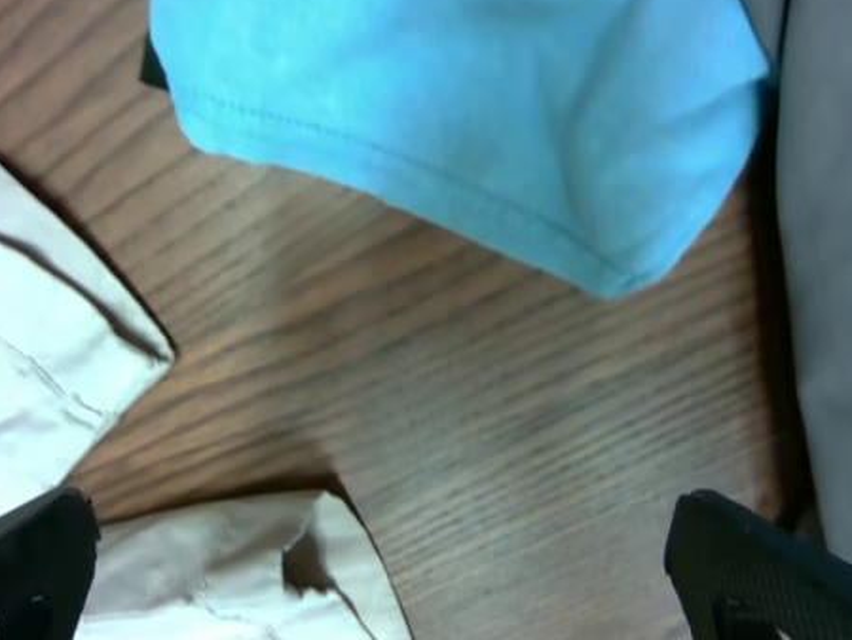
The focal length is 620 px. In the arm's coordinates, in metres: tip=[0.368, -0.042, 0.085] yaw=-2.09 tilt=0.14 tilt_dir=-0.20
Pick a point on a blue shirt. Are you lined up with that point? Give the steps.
Blue shirt: pixel (444, 90)
Going straight down, the gripper lands at: (397, 323)
Error right in the image ≈ 0.012 m
Error up in the image ≈ 0.066 m
Image right, in the arm's axes = (cos(yaw), sin(yaw)) = (cos(-2.09), sin(-2.09)) = (-0.496, -0.868)
Image up, in the arm's axes = (-sin(yaw), cos(yaw)) = (0.868, -0.496)
Move = error right * image right + error up * image up = 0.012 * (-0.496, -0.868) + 0.066 * (0.868, -0.496) = (0.051, -0.043) m
Target = tip + move = (0.368, -0.042) + (0.051, -0.043) = (0.419, -0.085) m
Distance to move = sqrt(0.051^2 + (-0.043)^2) = 0.067 m
Lined up (within 0.02 m)? 0.067 >= 0.02, so no
